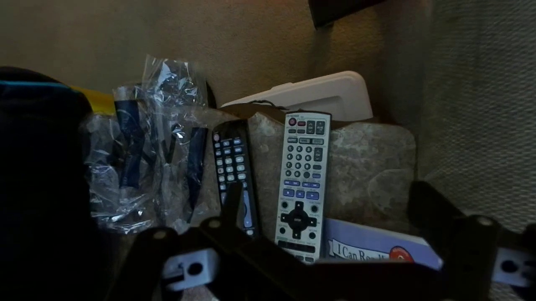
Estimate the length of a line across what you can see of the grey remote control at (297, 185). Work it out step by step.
Physical size ≈ 5.0 cm
Edge pixels: (279, 184), (325, 188)
Size in the image = √((325 - 279)² + (188 - 184)²) = 46 px
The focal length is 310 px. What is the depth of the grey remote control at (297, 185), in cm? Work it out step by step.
Depth = focal length × physical size / size in the image = 310 × 5.0 / 46 = 33.7 cm
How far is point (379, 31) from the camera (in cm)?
84.4
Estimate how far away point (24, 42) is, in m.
1.425
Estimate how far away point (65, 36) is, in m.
1.324
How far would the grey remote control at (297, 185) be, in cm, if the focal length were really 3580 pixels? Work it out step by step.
Depth = focal length × physical size / size in the image = 3580 × 5.0 / 46 = 389.1 cm
